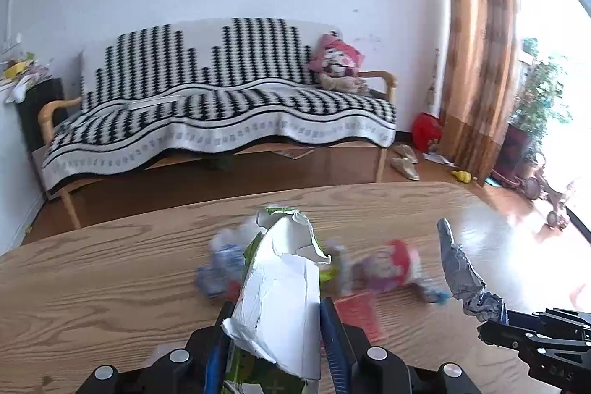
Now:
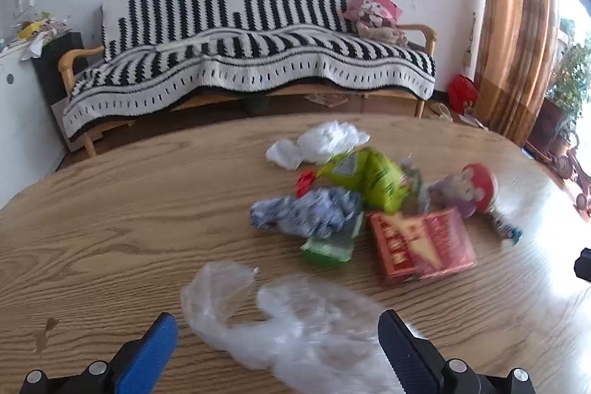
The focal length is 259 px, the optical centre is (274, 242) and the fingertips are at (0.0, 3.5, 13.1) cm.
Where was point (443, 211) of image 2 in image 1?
[358, 293]
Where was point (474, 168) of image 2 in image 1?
[395, 245]
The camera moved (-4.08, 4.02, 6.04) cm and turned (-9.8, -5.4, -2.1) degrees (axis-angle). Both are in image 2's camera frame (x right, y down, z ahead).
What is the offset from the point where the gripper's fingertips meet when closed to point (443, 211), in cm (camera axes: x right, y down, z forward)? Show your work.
In image 1: (358, 293)
Lens distortion: too large to triangulate
Depth ≈ 19.3 cm
Right of the camera ≈ 15.0 cm
Down from the camera ≈ -2.8 cm
From the fingertips = (right, down, depth) - fingertips = (15.0, -2.8, 19.3) - (0.0, 3.5, 13.1) = (15.0, -6.3, 6.2) cm
Between the fingers? no
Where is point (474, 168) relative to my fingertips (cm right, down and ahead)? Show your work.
In image 1: (395, 245)
Lens distortion: too large to triangulate
Depth ≈ 20.6 cm
Right of the camera ≈ 21.2 cm
Down from the camera ≈ -7.9 cm
From the fingertips = (right, down, depth) - fingertips = (21.2, -7.9, 20.6) - (0.0, 3.5, 13.1) = (21.2, -11.4, 7.5) cm
Between the fingers? no
